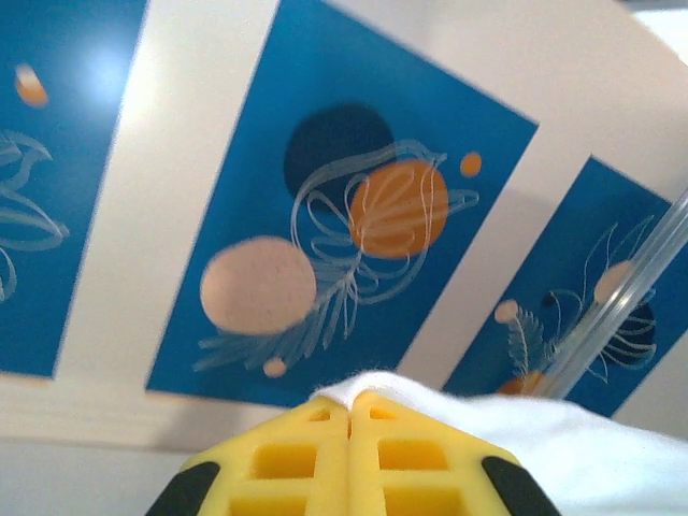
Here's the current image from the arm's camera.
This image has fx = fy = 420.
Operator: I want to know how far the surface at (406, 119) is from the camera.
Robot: 22.6 inches
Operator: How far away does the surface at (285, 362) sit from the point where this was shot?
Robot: 28.1 inches
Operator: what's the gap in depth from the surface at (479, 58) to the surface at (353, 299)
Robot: 5.0 inches
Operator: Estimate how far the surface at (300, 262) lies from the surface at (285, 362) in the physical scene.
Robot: 7.5 inches
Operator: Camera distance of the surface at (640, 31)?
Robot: 24.0 inches
